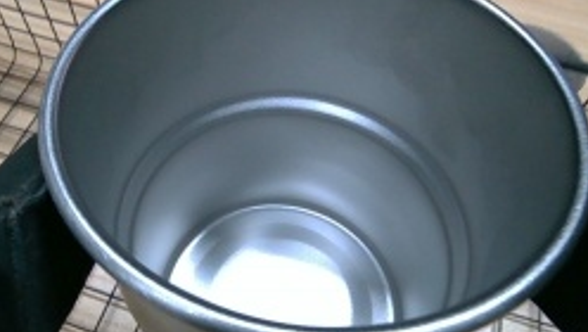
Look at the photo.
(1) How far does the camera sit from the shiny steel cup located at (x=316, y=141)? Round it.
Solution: 11 centimeters
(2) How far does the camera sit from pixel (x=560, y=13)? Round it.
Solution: 28 centimeters
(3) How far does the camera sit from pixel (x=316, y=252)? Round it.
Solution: 12 centimeters
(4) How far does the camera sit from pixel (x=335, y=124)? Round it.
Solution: 11 centimeters
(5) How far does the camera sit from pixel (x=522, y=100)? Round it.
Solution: 8 centimeters
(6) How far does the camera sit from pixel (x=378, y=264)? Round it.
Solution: 11 centimeters
